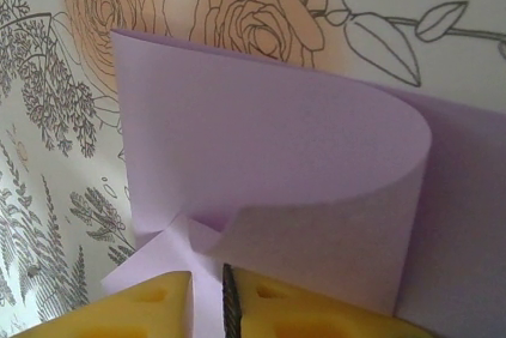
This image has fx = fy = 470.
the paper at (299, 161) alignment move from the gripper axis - right by 0.013 meters, then up by 0.034 meters
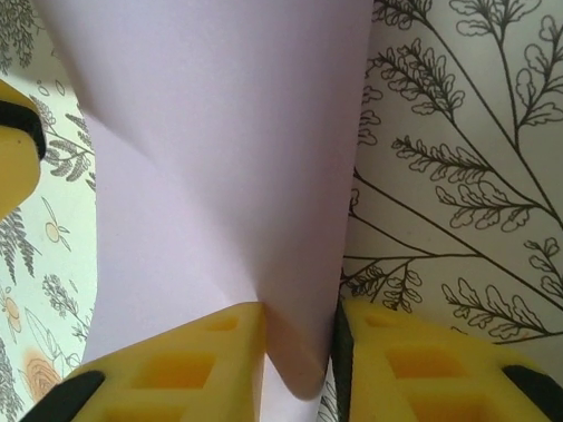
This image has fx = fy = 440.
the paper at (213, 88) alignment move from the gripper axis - left by 0.020 meters, then up by 0.043 meters
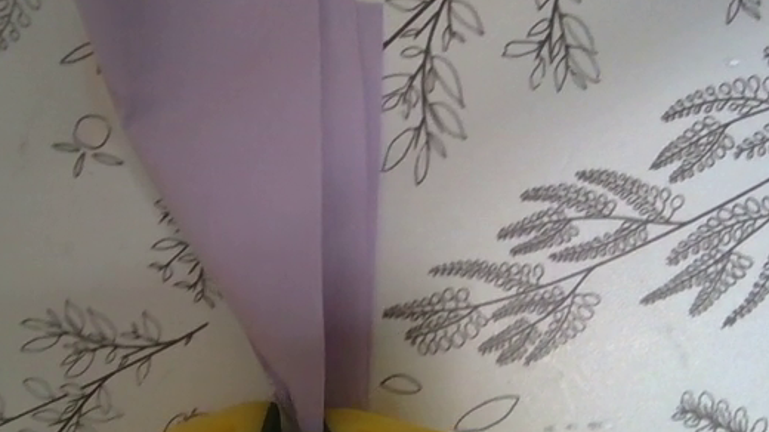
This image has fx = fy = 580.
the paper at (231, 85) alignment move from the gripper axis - left by 0.014 meters, then up by 0.051 meters
